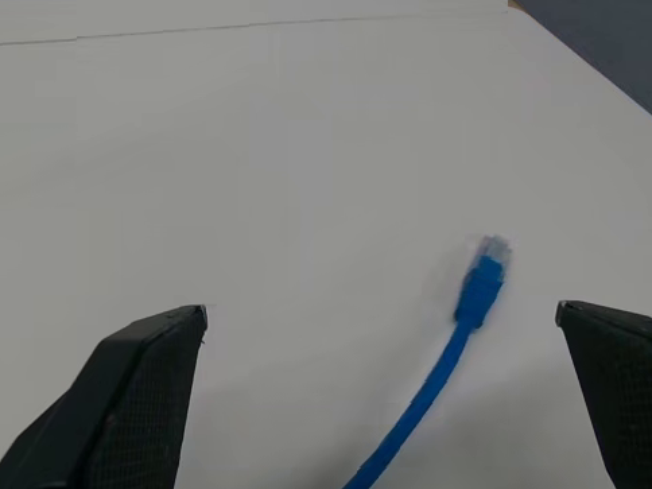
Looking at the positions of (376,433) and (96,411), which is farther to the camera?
(376,433)

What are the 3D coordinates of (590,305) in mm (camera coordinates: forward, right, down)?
(98, 50, 11)

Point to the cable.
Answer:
[435, 369]

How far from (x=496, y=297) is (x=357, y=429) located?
0.073m

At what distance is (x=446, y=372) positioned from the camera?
156 mm

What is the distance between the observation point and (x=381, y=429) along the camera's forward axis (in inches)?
5.66

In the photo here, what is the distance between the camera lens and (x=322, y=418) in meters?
0.143

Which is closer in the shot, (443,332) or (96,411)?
(96,411)

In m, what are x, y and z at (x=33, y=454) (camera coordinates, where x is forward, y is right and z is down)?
(0.058, -0.033, 0.023)

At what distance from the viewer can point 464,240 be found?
0.200 m

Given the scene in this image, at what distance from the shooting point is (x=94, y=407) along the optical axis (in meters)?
0.062

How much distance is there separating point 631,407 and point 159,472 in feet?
0.227

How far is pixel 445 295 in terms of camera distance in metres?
0.179

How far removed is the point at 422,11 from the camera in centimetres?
38.1

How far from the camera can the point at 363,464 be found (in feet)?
0.448
